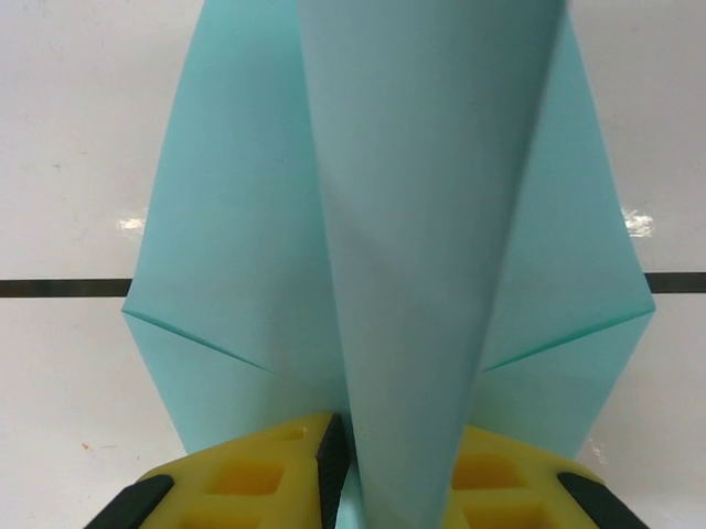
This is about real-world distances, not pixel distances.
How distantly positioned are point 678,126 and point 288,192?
0.07 m

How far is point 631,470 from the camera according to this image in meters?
0.08

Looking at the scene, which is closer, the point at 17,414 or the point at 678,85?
the point at 678,85

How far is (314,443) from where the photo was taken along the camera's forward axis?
75 millimetres

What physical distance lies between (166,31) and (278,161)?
0.03 metres

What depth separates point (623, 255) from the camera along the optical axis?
0.245 ft

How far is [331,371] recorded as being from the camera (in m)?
0.09

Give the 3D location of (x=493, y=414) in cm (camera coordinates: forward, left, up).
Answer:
(8.2, -2.7, -2.8)

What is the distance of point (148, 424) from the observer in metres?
0.09

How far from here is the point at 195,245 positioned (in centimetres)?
8.3

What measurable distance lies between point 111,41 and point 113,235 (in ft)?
0.12

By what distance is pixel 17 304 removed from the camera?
88mm

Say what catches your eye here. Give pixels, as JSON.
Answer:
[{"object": "paper plane", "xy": [419, 220]}]

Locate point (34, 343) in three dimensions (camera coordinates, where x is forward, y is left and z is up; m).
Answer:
(0.089, 0.066, -0.015)

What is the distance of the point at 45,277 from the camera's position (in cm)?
8.6
